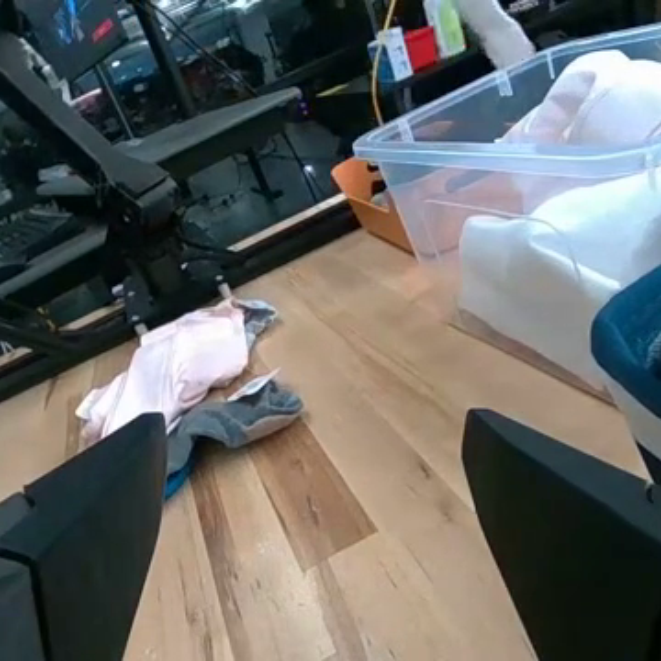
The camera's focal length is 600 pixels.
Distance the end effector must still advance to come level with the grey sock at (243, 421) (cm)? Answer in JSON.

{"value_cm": 26.9}

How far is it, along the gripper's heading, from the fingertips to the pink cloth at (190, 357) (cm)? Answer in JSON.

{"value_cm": 37.4}

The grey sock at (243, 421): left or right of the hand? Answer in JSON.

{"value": "left"}

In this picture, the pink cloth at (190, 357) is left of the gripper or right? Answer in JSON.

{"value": "left"}

